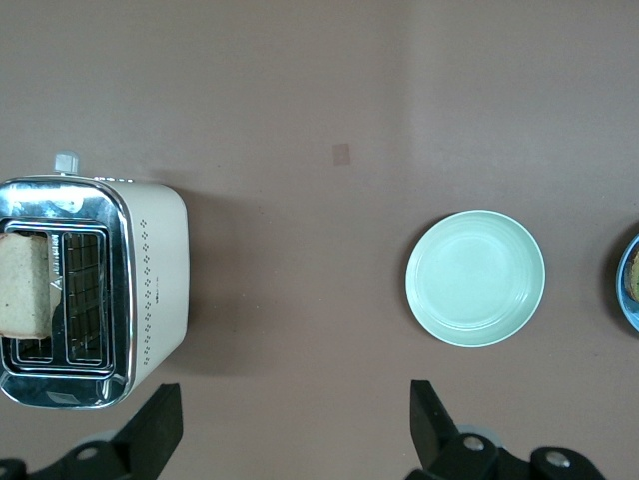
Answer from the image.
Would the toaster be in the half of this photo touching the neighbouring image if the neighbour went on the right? No
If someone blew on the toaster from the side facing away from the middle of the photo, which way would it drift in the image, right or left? Right
